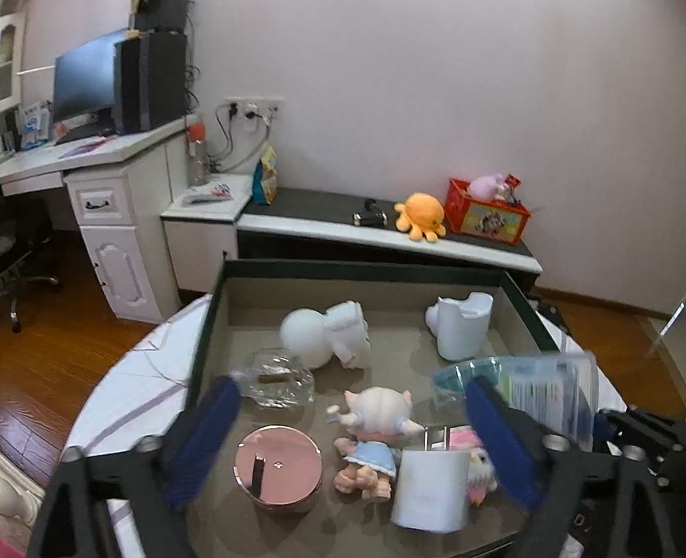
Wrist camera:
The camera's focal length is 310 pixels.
Depth-wise, of the spot at pixel (396, 197) and the spot at pixel (286, 30), the nearer is the spot at pixel (286, 30).
By my estimate, the spot at pixel (144, 450) is 6.1 centimetres from the camera.
The spot at pixel (201, 202) is at a depth of 104.8 centimetres.
In the comparison between the spot at pixel (426, 530) and the spot at pixel (109, 332), the closer to the camera is the spot at pixel (426, 530).
